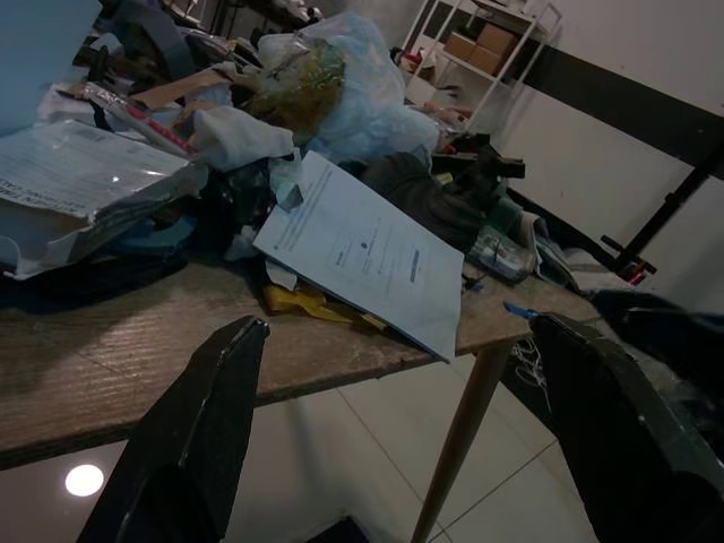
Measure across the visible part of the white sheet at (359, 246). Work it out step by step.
Actual size ≈ 15.0 cm
Endpoints: (295, 207), (460, 308)
Size in pixels = sqrt((460 - 295)^2 + (308 - 207)^2) = 193 px
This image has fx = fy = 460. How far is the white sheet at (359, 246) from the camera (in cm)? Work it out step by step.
Depth = focal length * actual size / size in pixels = 460 * 15.0 / 193 = 35.8 cm
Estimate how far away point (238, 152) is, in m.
0.283
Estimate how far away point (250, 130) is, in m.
0.295
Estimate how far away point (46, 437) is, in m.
0.159
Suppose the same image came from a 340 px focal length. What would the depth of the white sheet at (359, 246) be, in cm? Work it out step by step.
Depth = focal length * actual size / size in pixels = 340 * 15.0 / 193 = 26.4 cm
